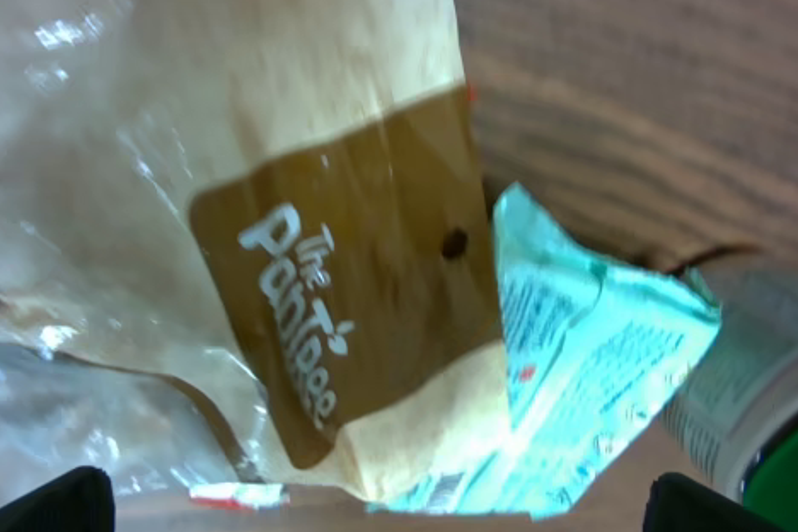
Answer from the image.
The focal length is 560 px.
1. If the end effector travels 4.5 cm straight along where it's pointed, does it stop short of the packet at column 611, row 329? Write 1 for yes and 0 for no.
1
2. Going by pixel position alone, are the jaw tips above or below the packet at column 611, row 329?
In the photo, the jaw tips are below the packet at column 611, row 329.
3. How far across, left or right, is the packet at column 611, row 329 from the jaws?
About 6 cm to the right.
